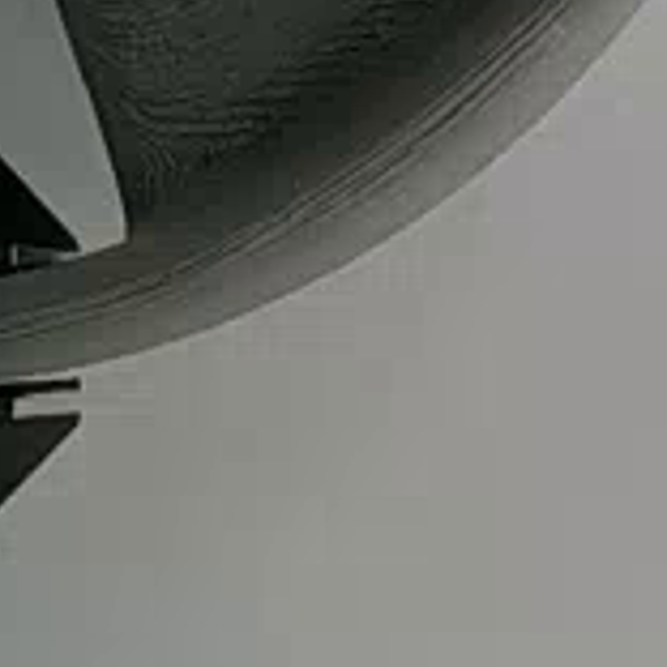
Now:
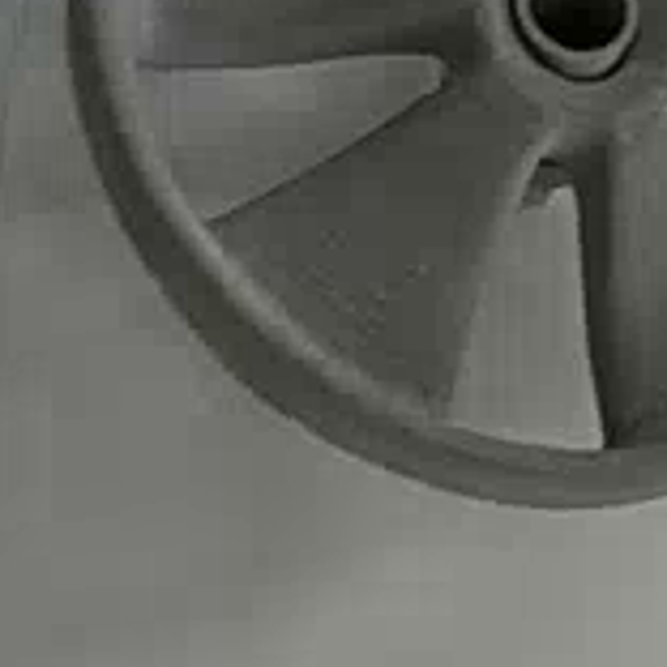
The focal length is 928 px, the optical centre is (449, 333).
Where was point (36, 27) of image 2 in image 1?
out of view
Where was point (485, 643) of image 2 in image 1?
[103, 396]
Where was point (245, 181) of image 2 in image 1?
out of view
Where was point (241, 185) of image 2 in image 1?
out of view
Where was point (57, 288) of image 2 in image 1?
out of view
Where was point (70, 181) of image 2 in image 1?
out of view
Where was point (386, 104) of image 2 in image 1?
out of view
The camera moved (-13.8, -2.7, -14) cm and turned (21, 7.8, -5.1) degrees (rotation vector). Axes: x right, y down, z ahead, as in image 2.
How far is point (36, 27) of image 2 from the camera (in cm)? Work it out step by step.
In image 1: out of view, so can't triangulate
Depth ~ 37.6 cm
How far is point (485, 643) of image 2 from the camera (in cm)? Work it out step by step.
In image 1: (103, 396)
Lens distortion: small
Without the rotation = (103, 396) rotated by (-21, -7.8, 5.1) degrees = (-115, 737)
Disparity in x = -115 - 485 = -600 px
Pixels from centre = -115 - 449 = -564 px
Depth = (focal length * move right - pixels from centre * move ahead) / disparity = (928 * (-13.8) - (-564) * (-14)) / (-600) = (-12806.4 - 7896) / (-600) = -20702.4 / (-600) = 34.5 cm
